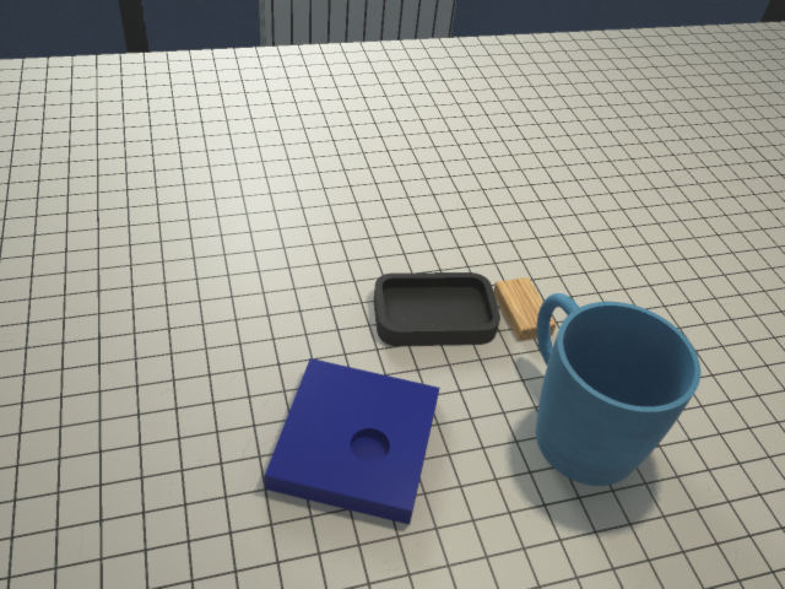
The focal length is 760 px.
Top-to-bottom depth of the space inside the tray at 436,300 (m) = 0.011
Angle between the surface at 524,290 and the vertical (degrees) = 90
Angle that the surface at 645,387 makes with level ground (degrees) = 85
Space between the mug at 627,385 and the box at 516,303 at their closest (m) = 0.027
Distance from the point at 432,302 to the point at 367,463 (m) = 0.170
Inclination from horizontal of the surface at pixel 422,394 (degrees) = 0
